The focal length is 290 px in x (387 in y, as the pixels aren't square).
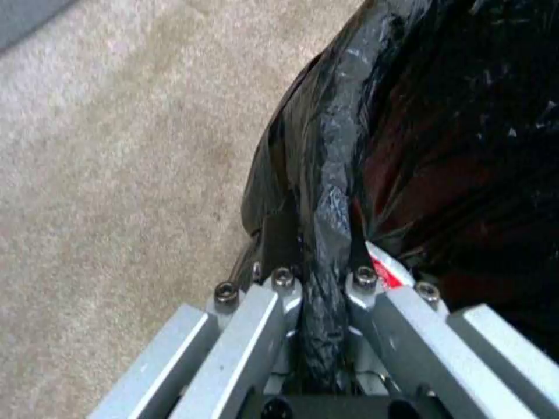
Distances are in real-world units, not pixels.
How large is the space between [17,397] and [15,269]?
0.087 metres

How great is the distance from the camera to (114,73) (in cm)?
35.8

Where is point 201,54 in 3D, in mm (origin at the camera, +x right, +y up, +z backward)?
(-113, 168, -408)

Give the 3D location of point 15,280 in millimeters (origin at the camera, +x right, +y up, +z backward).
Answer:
(-252, -49, -270)

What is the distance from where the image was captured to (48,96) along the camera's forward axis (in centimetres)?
32.4

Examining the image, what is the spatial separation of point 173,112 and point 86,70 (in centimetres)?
10.7

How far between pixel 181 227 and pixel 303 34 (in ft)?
1.062

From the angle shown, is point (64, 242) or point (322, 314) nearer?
point (322, 314)

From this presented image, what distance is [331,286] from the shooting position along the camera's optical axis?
94 millimetres

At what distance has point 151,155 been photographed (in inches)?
13.60

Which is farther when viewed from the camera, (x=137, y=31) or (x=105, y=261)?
(x=137, y=31)

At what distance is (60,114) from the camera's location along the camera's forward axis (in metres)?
0.324

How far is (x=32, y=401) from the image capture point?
0.827 ft

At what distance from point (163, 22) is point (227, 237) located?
0.250m

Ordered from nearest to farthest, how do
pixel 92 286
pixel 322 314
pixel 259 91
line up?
pixel 322 314 < pixel 92 286 < pixel 259 91

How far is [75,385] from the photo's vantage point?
0.265 metres

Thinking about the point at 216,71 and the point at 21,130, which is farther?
the point at 216,71

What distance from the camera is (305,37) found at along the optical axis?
486 millimetres

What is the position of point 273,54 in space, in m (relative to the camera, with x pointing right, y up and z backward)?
(-0.010, 0.186, -0.452)

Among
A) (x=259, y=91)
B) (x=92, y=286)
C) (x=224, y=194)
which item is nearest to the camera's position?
(x=92, y=286)

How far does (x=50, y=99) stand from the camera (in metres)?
0.324

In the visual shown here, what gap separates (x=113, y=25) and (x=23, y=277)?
254 mm

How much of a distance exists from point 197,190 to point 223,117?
90 millimetres
